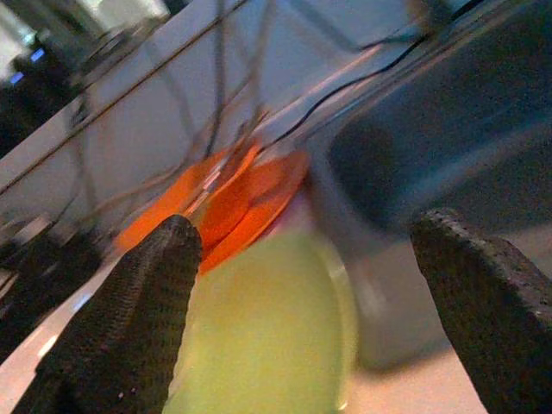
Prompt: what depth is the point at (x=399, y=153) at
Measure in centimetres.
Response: Roughly 50 centimetres.

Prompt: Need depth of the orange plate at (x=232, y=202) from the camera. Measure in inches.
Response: Close to 15 inches.

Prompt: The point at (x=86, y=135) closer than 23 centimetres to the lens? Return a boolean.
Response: false

